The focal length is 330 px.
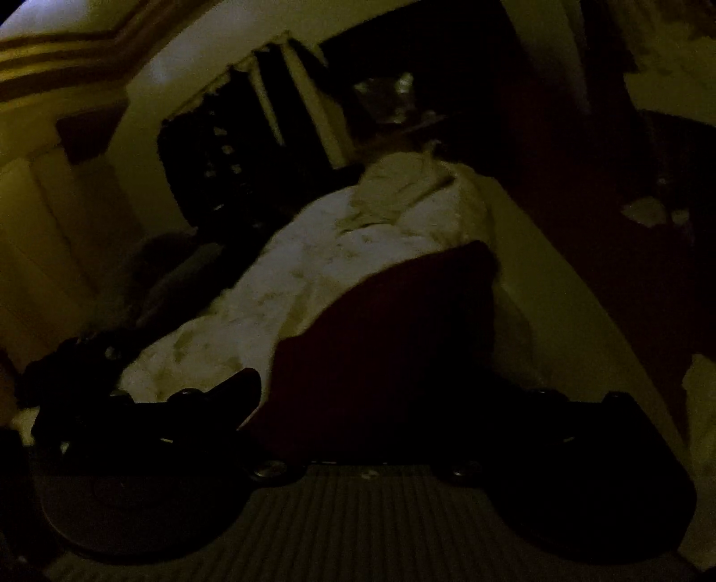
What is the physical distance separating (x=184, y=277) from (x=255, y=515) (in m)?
0.765

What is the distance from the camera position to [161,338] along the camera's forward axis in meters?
0.629

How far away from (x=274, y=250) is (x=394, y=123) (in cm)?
114.9

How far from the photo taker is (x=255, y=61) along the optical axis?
4.948ft

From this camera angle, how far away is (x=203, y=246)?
0.774 meters

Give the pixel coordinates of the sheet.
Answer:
[321,263]

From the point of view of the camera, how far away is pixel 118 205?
7.093 feet

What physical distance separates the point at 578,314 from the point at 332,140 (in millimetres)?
1602

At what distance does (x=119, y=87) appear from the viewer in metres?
1.766

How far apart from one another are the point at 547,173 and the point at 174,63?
2.590 m

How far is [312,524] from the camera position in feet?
0.143

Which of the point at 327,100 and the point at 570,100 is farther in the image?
the point at 327,100

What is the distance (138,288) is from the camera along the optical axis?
69.5cm

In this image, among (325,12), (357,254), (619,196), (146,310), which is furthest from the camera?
(325,12)

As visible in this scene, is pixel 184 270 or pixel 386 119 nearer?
pixel 184 270

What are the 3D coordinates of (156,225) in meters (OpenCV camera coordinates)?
(-1.750, -0.537, 2.330)

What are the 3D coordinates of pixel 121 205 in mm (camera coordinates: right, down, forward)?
(-2086, -726, 2200)

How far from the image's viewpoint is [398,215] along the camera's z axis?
0.617 metres
